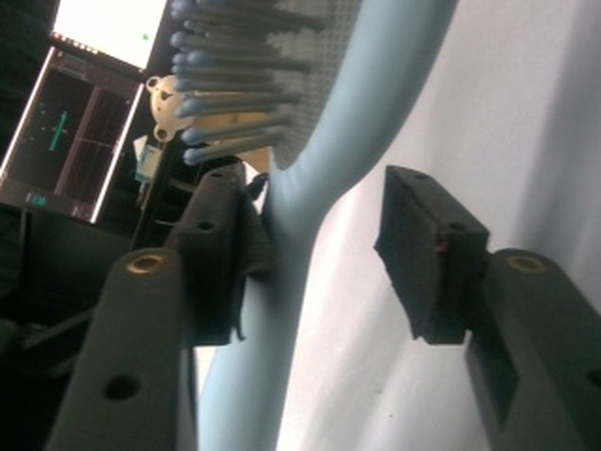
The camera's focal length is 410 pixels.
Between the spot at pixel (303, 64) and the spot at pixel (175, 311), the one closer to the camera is the spot at pixel (175, 311).
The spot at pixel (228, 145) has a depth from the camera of 4.1 inches.
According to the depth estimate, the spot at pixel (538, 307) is 2.6 inches from the camera.
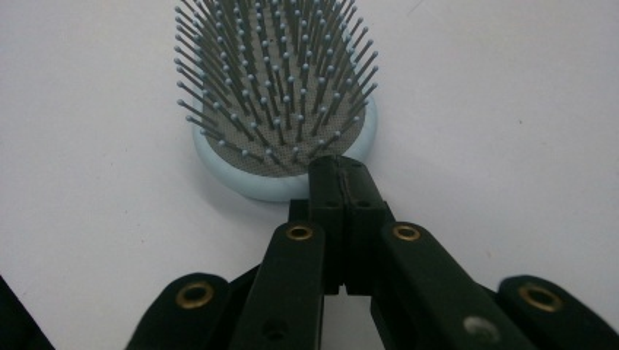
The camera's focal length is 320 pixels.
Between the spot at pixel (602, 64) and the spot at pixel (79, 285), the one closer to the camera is the spot at pixel (79, 285).
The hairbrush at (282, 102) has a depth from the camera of 3.8 inches.
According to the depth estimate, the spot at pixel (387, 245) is 2.7 inches from the camera.
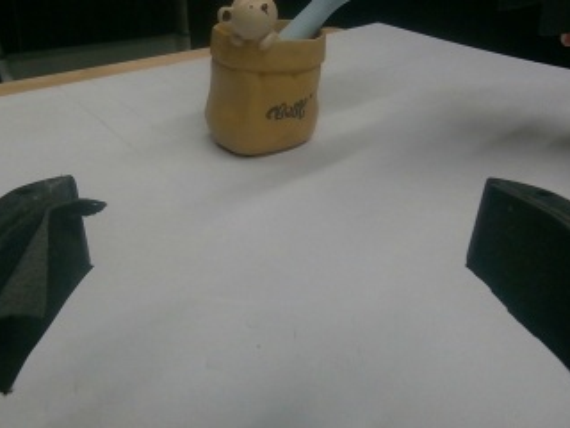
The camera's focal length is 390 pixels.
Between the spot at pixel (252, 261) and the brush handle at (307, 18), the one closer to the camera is the spot at pixel (252, 261).
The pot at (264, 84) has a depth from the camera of 13.7 inches.
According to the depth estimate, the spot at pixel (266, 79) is 13.7 inches from the camera.
